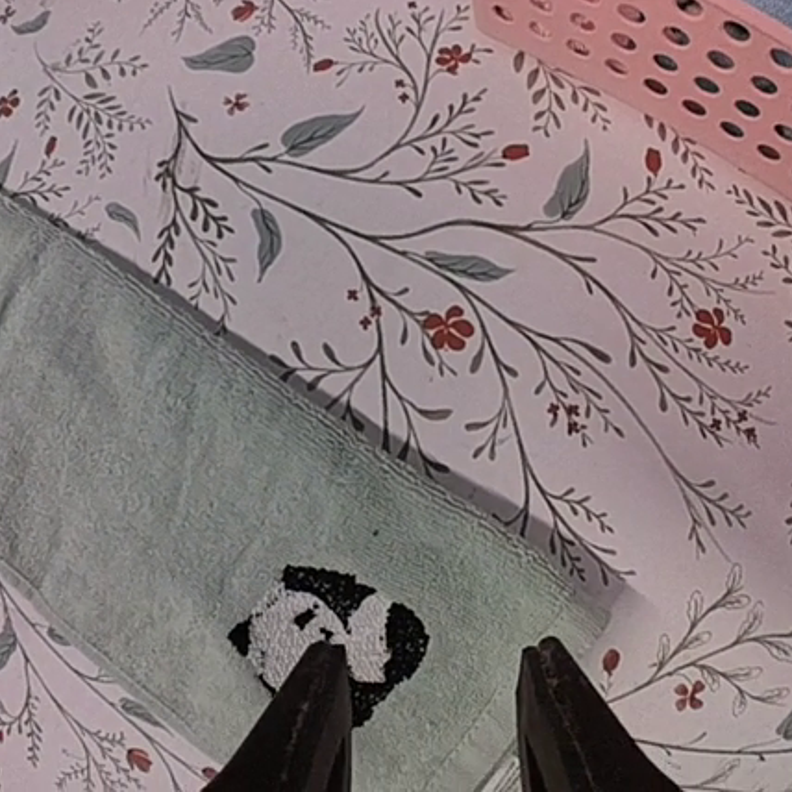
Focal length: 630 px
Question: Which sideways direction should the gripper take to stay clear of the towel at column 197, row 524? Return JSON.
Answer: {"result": "right"}

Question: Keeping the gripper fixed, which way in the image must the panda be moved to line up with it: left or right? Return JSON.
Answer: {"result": "right"}

